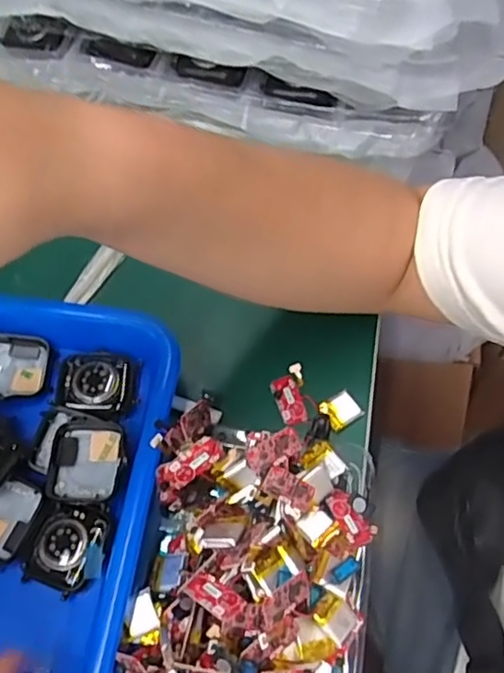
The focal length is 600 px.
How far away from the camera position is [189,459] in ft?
0.96

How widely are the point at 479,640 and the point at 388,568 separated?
0.413 feet

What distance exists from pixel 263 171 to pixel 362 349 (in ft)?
0.50

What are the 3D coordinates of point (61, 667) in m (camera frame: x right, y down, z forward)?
(-0.090, 0.155, 0.271)

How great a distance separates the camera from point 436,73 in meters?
0.37

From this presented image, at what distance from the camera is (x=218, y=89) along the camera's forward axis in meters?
0.41

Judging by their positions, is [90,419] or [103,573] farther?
[90,419]

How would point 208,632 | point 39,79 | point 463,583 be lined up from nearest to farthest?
point 208,632, point 463,583, point 39,79

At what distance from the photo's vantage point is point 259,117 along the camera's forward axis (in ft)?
1.35

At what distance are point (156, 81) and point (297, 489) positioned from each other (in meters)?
0.28

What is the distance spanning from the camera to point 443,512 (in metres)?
0.41

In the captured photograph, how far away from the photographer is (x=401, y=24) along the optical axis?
0.35 m

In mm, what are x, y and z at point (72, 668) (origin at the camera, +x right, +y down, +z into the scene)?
(-84, 156, 270)

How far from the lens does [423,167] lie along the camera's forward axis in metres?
0.40

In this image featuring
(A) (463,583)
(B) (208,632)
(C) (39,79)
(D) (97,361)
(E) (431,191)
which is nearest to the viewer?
(B) (208,632)

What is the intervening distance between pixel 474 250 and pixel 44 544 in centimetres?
24.9

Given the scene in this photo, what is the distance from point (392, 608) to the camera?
0.48 metres

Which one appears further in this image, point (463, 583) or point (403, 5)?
point (463, 583)

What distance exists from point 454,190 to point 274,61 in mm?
163

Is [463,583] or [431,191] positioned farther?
[463,583]

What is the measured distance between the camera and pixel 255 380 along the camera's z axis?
1.175ft

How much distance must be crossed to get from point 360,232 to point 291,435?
0.10m

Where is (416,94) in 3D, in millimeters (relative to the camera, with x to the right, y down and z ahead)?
(100, -145, 373)
